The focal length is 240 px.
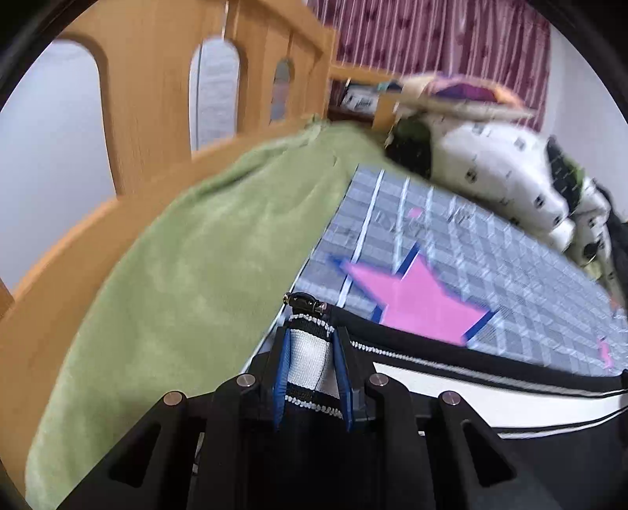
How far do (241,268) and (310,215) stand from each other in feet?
0.371

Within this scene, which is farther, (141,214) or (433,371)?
(141,214)

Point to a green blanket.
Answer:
(177, 275)

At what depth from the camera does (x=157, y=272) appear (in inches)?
6.91

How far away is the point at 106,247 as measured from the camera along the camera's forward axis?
0.507 ft

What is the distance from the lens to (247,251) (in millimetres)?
220

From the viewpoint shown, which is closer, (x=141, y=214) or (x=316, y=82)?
(x=141, y=214)

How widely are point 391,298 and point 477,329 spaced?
96 millimetres

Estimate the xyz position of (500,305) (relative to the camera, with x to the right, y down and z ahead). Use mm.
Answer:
(219, 37, 213)

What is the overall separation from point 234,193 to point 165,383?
0.787 ft

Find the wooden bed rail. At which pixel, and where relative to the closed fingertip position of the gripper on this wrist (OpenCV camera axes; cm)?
[149, 98], offset (-14.7, -19.4, 1.0)

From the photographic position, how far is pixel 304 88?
0.548 metres

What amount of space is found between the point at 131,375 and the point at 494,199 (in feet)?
2.038

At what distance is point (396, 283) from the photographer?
21.5 centimetres

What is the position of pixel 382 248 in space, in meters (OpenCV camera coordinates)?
(0.078, -0.025, 0.251)

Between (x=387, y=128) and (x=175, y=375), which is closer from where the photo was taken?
(x=175, y=375)

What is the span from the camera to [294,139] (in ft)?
1.706

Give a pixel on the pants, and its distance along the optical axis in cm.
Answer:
(471,388), 12.1 cm

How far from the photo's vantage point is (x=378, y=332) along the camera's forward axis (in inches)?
5.78

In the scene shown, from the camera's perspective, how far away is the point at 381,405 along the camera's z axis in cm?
6.6
